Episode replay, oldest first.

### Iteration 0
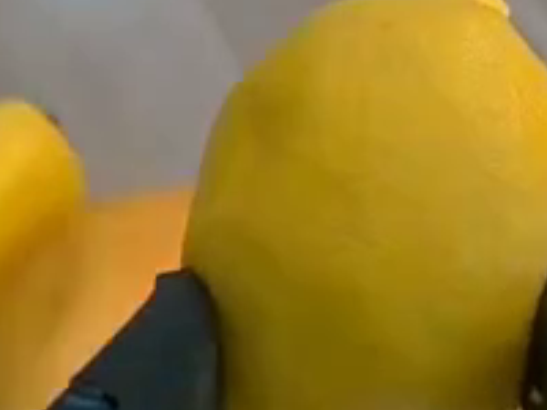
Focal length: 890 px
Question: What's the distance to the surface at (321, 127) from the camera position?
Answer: Approx. 9.4 centimeters.


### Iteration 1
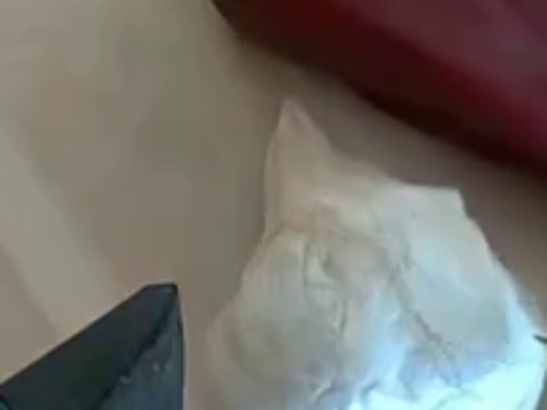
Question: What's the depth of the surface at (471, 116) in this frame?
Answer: Approx. 13.9 centimeters.

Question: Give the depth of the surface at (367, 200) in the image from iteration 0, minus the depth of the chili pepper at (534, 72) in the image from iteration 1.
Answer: -4.1 centimeters.


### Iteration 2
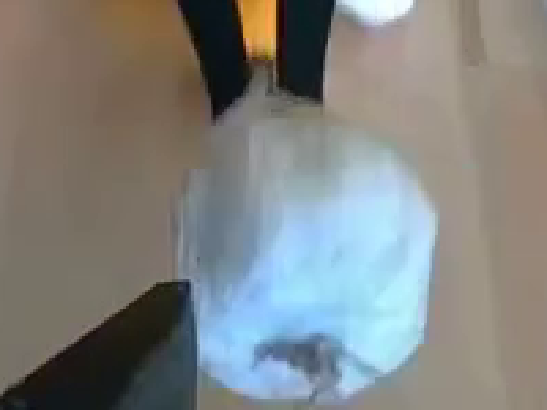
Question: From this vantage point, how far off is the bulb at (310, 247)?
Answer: Approx. 12.7 centimeters.

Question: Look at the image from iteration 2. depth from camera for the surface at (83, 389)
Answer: Approx. 7.7 centimeters.

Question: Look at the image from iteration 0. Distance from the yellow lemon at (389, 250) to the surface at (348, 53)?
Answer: Approx. 2.2 centimeters.


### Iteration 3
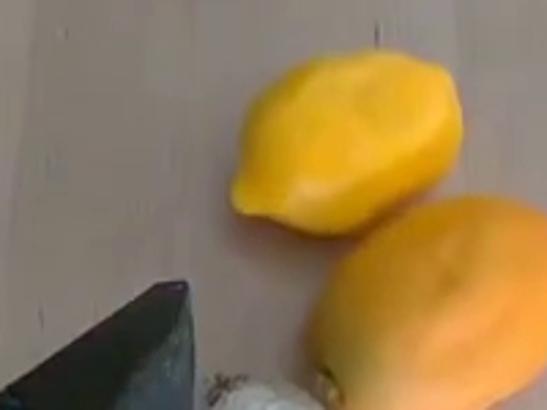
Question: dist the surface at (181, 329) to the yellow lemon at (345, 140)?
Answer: Approx. 14.6 centimeters.


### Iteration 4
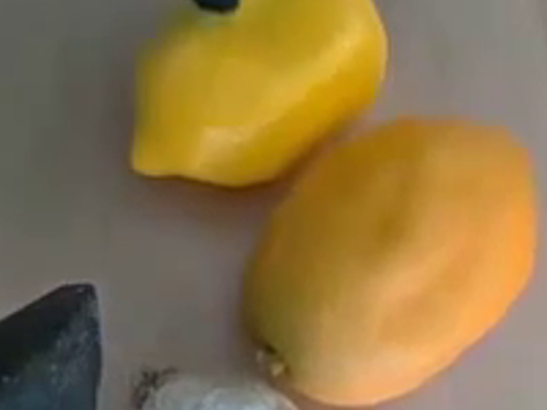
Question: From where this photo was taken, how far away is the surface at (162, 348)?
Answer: Approx. 22.5 centimeters.

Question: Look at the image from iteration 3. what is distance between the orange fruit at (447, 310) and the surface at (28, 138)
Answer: Approx. 13.9 centimeters.

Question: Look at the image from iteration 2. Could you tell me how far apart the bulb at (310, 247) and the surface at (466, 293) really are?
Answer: Approx. 22.1 centimeters.

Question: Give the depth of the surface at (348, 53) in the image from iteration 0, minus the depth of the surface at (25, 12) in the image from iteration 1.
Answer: -7.6 centimeters.

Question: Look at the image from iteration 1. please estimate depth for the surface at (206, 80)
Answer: Approx. 16.8 centimeters.

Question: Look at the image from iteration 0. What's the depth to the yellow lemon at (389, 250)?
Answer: Approx. 9.2 centimeters.

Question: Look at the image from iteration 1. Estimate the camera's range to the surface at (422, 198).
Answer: Approx. 12.4 centimeters.

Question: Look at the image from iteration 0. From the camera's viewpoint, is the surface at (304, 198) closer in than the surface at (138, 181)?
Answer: Yes.

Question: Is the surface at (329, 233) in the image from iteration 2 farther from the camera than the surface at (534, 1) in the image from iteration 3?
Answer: No.

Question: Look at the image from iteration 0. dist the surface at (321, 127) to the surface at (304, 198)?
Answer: Approx. 0.8 centimeters.

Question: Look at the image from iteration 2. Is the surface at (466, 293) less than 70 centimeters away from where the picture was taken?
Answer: Yes.

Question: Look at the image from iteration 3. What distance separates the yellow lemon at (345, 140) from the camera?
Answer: Approx. 23.6 centimeters.

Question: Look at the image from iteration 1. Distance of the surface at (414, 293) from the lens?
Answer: Approx. 11.2 centimeters.

